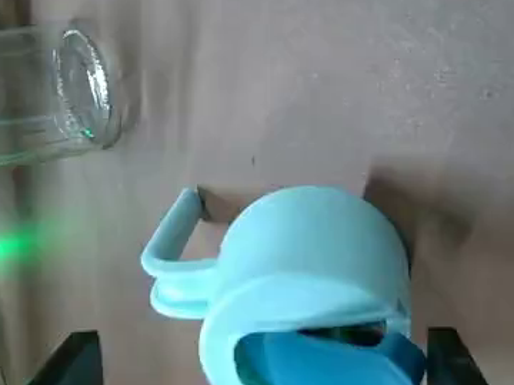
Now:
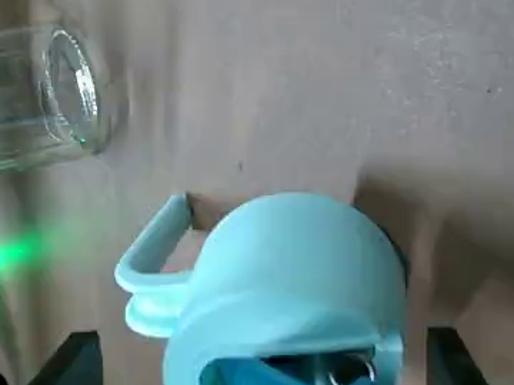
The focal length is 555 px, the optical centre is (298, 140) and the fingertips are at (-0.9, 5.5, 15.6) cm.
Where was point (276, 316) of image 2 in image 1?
[302, 296]
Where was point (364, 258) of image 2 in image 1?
[376, 244]
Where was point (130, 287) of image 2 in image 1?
[156, 273]
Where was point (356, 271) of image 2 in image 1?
[369, 256]
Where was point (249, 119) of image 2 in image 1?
[262, 117]
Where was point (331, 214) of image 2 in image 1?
[347, 206]
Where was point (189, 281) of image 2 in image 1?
[216, 267]
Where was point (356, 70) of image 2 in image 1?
[367, 74]
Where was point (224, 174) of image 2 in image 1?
[238, 169]
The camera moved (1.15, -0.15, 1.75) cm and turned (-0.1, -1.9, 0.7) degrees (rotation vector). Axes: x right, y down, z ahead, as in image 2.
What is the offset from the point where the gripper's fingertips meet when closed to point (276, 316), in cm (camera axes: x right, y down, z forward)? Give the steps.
In image 1: (302, 296)
Lens distortion: small
Corrected for the turn = (302, 296) rotated by (0.1, 1.9, -0.7) degrees = (322, 295)
Parallax in x = 322 − 276 = 46 px
Pixels from centre = 322 − 298 = 24 px
Depth = (focal length × move right − pixels from centre × move ahead) ÷ parallax = (555 × 1.15 − 24 × 1.75) ÷ 46 = (638.25 − 42) ÷ 46 = 596.25 ÷ 46 = 13.0 cm
Right of the camera = (x − centre x) × depth ÷ focal length = (276 − 298) × 13.0 ÷ 555 = -0.5 cm
Down from the camera = (y − centre y) × depth ÷ focal length = (316 − 140) × 13.0 ÷ 555 = 4.1 cm
From the fingertips = (right, down, depth) − fingertips = (-0.5, 4.1, 13.0) − (-0.9, 5.5, 15.6) = (0.4, -1.4, -2.6) cm
Between the fingers? maybe
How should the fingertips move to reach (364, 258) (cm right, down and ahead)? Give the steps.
In image 1: (376, 244)
Lens distortion: small
Corrected for the turn = (376, 244) rotated by (0.1, 1.9, -0.7) degrees = (396, 242)
Parallax in x = 396 − 364 = 32 px
Pixels from centre = 396 − 298 = 98 px
Depth = (focal length × move right − pixels from centre × move ahead) ÷ parallax = (555 × 1.15 − 98 × 1.75) ÷ 32 = (638.25 − 171.5) ÷ 32 = 466.75 ÷ 32 = 14.6 cm
Right of the camera = (x − centre x) × depth ÷ focal length = (364 − 298) × 14.6 ÷ 555 = 1.7 cm
Down from the camera = (y − centre y) × depth ÷ focal length = (258 − 140) × 14.6 ÷ 555 = 3.1 cm
From the fingertips = (right, down, depth) − fingertips = (1.7, 3.1, 14.6) − (-0.9, 5.5, 15.6) = (2.6, -2.4, -1.0) cm
Between the fingers? no
